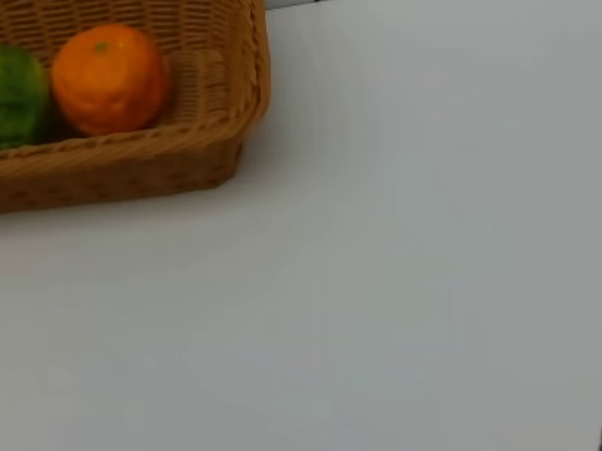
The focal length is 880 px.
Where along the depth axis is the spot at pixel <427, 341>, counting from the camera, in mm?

I'd estimate 451 millimetres.

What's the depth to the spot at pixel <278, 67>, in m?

Looks like 0.627 metres.

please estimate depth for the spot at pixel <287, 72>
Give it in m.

Close to 0.620 metres.

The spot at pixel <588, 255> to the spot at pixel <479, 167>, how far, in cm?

Just about 8.7 centimetres.

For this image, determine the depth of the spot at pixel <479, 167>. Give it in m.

That's 0.535 metres.

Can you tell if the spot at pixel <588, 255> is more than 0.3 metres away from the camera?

yes

